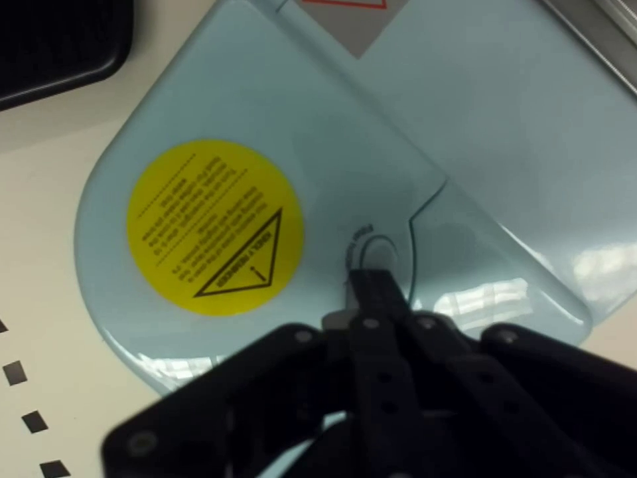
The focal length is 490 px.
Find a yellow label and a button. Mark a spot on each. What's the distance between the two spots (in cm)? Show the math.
Yellow label: at (214, 227), depth ≈ 18.0 cm
Button: at (381, 253), depth ≈ 17.6 cm
Gap in the image plane ≈ 6.2 cm
Depth gap = 18.0 - 17.6 = 0.4 cm
Straight-line distance = √(gap in the image plane² + depth gap²) = √(6.2² + 0.4²) = 6.2 cm
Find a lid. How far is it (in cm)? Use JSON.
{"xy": [342, 172], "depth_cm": 17.1}
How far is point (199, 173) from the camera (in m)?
0.175
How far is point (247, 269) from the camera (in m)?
0.182
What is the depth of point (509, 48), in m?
0.162
